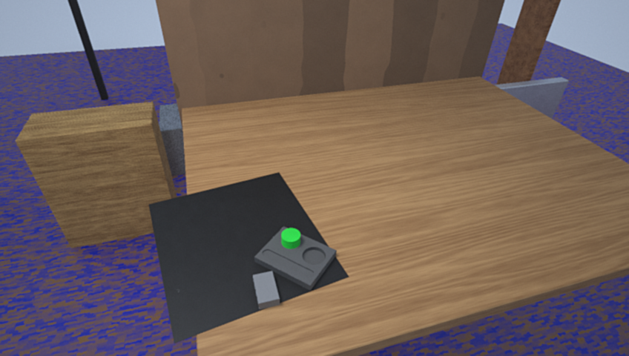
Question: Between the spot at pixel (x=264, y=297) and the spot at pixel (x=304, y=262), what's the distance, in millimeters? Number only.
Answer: 103

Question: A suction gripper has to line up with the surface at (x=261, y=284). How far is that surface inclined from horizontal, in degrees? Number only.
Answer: 0

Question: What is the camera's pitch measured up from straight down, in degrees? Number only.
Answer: 53

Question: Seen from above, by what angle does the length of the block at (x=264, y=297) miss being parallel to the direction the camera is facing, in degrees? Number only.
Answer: 18

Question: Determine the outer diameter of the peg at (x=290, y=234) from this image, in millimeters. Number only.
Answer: 36

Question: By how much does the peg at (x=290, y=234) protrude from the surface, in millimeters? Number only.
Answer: 19

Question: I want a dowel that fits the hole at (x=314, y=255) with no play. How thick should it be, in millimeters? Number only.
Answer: 44

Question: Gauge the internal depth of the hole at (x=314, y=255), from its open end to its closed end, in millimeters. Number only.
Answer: 9

